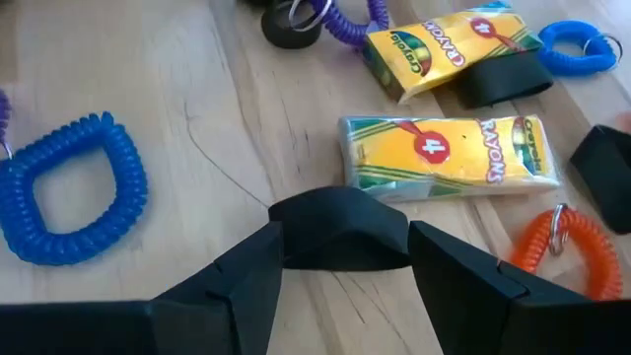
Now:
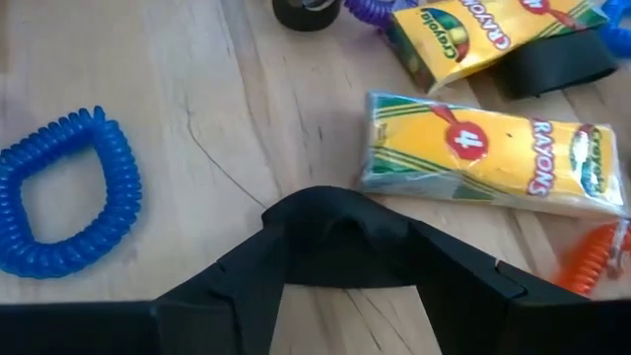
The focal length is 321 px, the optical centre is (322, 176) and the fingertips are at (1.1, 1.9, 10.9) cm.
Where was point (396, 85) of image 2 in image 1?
[371, 96]
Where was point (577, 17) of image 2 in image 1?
[518, 41]
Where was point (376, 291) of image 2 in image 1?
[360, 272]
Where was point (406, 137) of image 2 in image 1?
[382, 153]
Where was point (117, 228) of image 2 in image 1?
[127, 218]
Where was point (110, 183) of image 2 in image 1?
[119, 180]
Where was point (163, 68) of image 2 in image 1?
[164, 81]
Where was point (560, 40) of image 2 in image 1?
[505, 60]
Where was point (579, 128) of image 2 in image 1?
[514, 121]
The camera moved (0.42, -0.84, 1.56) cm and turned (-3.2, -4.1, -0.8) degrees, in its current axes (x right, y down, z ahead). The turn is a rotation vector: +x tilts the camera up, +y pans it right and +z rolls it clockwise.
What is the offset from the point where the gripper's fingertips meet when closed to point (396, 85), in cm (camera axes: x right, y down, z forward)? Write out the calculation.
In image 1: (371, 96)
Lens distortion: small
Corrected for the turn = (371, 96) rotated by (3.2, 4.1, 0.8) degrees = (397, 76)
Shift in y = 76 - 85 = -9 px, too small to triangulate
Estimated depth ≈ 13.3 cm
Right of the camera = (x - centre x) · depth / focal length = (396 - 322) · 13.3 / 321 = 3.1 cm
Down from the camera = (y - centre y) · depth / focal length = (85 - 176) · 13.3 / 321 = -3.8 cm
Offset = (right, down, depth) - fingertips = (3.1, -3.8, 13.3) - (1.1, 1.9, 10.9) = (2.0, -5.7, 2.4) cm
Between the fingers? no
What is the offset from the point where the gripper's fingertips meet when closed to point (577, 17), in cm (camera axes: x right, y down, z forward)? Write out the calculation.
In image 1: (518, 41)
Lens distortion: small
Corrected for the turn = (518, 41) rotated by (3.2, 4.1, 0.8) degrees = (559, 15)
Shift in x = 559 - 577 = -18 px
Pixels from centre = 559 - 322 = 237 px
Depth = (focal length · move right - pixels from centre · move ahead) / shift = (321 · 0.42 - 237 · 1.56) / (-18) = (134.82 - 369.72) / (-18) = -234.9 / (-18) = 13.1 cm
Right of the camera = (x - centre x) · depth / focal length = (577 - 322) · 13.1 / 321 = 10.4 cm
Down from the camera = (y - centre y) · depth / focal length = (17 - 176) · 13.1 / 321 = -6.5 cm
Offset = (right, down, depth) - fingertips = (10.4, -6.5, 13.1) - (1.1, 1.9, 10.9) = (9.3, -8.4, 2.2) cm
Between the fingers? no
